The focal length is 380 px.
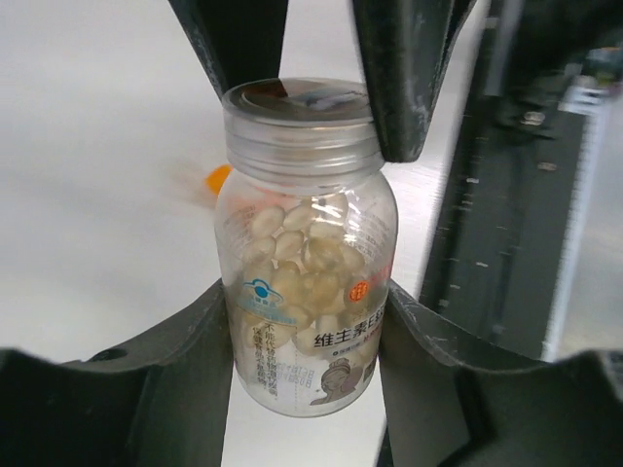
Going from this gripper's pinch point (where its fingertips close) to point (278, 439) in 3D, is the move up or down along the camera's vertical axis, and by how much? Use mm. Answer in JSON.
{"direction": "down", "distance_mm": 188}

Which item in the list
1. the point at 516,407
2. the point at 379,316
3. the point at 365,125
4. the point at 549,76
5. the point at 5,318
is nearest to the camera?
the point at 516,407

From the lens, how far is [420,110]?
3.07 inches

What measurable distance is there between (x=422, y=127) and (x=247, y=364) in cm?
8.4

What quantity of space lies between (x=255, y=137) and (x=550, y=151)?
43.3 centimetres

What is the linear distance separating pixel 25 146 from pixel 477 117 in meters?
0.481

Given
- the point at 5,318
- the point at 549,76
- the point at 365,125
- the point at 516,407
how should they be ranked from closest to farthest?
the point at 516,407, the point at 365,125, the point at 5,318, the point at 549,76

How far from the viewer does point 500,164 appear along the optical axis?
409 millimetres

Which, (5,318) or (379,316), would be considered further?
(5,318)

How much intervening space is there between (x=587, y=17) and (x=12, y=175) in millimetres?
560

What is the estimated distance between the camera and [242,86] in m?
0.097

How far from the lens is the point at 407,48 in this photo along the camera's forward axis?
0.066 m

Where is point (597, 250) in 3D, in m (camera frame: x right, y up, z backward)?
(0.306, -0.015, -0.407)

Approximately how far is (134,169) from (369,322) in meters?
0.362

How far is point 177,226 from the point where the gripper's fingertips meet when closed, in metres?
0.281

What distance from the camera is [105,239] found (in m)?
0.388

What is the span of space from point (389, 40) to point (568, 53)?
0.419 metres

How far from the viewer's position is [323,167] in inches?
3.19

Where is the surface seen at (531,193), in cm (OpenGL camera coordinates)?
(23.3, 4.7, -40.7)

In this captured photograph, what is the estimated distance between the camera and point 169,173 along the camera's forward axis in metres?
0.395

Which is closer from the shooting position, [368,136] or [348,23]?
[368,136]

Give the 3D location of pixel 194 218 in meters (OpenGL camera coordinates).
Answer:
(-0.125, 0.019, -0.393)

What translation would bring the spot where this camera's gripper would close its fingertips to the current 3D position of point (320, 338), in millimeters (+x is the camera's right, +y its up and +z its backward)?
(3, -10, 47)

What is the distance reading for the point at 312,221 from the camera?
0.088 meters

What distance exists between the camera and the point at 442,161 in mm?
409

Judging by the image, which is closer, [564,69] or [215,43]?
[215,43]

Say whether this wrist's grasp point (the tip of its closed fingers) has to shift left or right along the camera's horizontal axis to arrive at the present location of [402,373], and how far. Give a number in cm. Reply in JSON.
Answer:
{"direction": "right", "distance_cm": 2.4}
